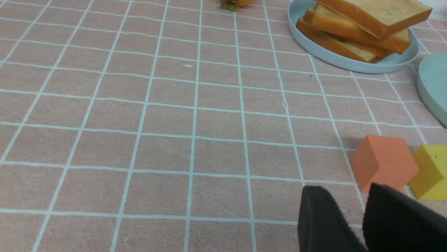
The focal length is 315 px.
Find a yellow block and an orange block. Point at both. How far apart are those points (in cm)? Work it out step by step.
Yellow block: at (431, 171), depth ≈ 24.8 cm
Orange block: at (382, 162), depth ≈ 23.5 cm
Gap across the image ≈ 4.6 cm
Depth gap = 24.8 − 23.5 = 1.3 cm
Distance = √(gap across the image² + depth gap²) = √(4.6² + 1.3²) = 4.8 cm
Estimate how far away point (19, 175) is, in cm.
21.5
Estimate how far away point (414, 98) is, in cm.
36.6
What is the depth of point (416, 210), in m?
0.092
